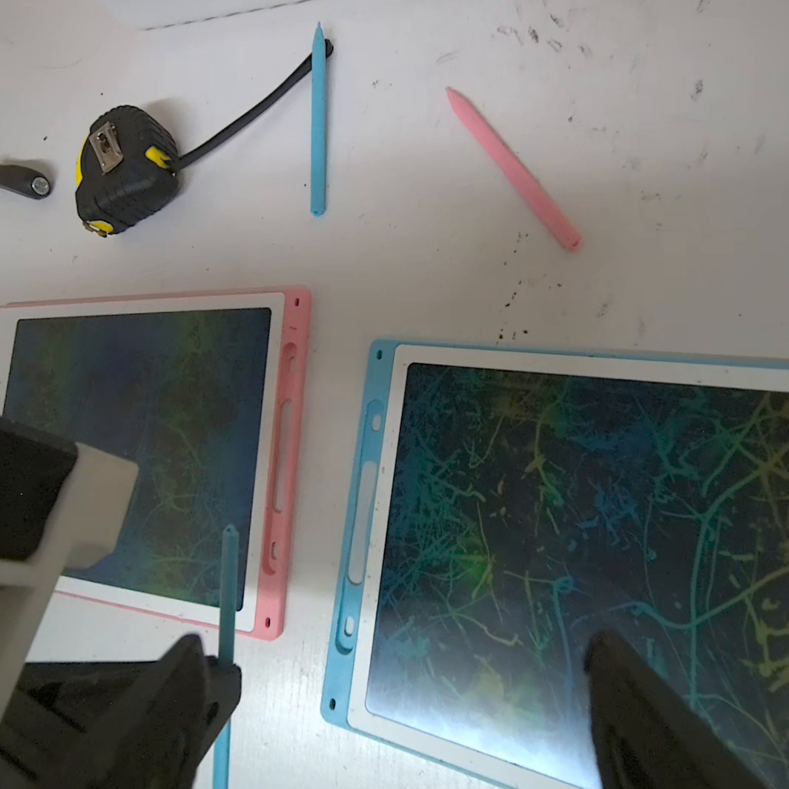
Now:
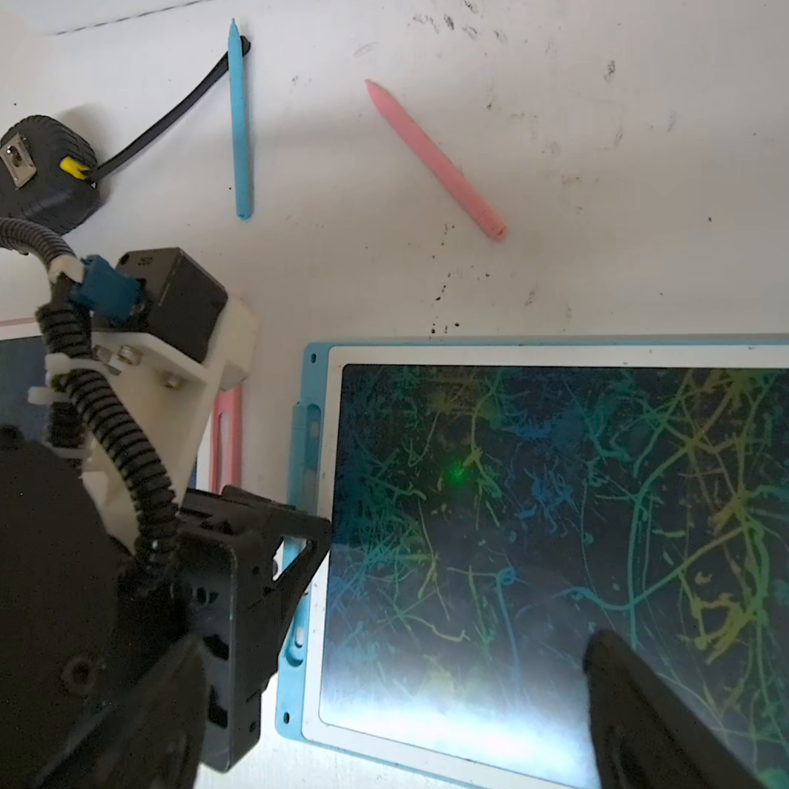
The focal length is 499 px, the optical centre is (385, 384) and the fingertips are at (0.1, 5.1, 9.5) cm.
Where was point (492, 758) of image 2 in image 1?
[539, 765]
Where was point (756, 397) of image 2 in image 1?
out of view
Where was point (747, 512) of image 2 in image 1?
out of view
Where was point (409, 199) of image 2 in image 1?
[484, 205]
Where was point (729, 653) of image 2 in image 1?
out of view
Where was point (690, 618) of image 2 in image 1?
[754, 644]
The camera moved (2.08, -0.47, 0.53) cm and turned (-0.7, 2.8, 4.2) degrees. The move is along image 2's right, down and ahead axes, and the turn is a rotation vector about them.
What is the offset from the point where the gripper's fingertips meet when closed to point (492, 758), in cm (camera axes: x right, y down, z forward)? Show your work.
Same point in image 1: (539, 765)
Lens distortion: small
Without the rotation = (539, 765) rotated by (0.7, -2.8, -4.2) degrees = (538, 739)
Disparity in x = 538 - 492 = 46 px
Pixels from centre = 538 - 385 = 153 px
Depth = (focal length · move right - pixels from centre · move ahead) / disparity = (499 · 2.08 - 153 · 0.53) / 46 = (1037.92 - 81.09) / 46 = 956.83 / 46 = 20.8 cm
Right of the camera ≈ 4.4 cm
Down from the camera ≈ 14.6 cm
From the fingertips = (right, down, depth) - fingertips = (4.4, 14.6, 20.8) - (0.1, 5.1, 9.5) = (4.3, 9.5, 11.3) cm
Between the fingers? no
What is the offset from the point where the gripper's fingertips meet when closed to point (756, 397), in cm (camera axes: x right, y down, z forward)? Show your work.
Same point in image 1: out of view, so can't triangulate
Estimated depth ≈ 20.1 cm
Right of the camera = (x - centre x) · depth / focal length = (756 - 385) · 20.1 / 499 = 14.9 cm
Down from the camera = (y - centre y) · depth / focal length = (397 - 384) · 20.1 / 499 = 0.5 cm
From the fingertips = (right, down, depth) - fingertips = (14.9, 0.5, 20.1) - (0.1, 5.1, 9.5) = (14.8, -4.6, 10.6) cm
Between the fingers? no
